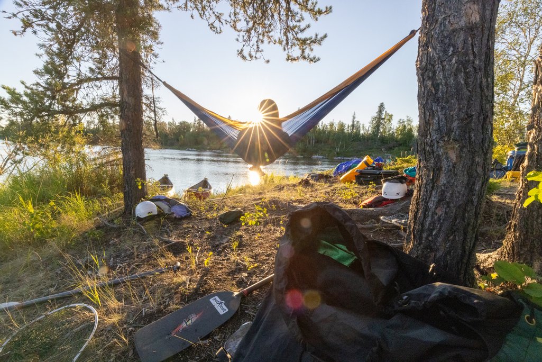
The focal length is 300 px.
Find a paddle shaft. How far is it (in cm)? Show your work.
Position in the image: (93, 286)
Opposite edges: (6, 307), (180, 265)
Apparent span = √((180 − 6)² + (307 − 265)²) = 179 px
Physical span ≈ 105.0 cm
Distance from the camera = focal length × physical span / apparent span = 300 × 105.0 / 179 = 176.0 cm
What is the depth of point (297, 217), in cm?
122.6
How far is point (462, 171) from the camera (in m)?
1.249
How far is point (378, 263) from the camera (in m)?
1.167
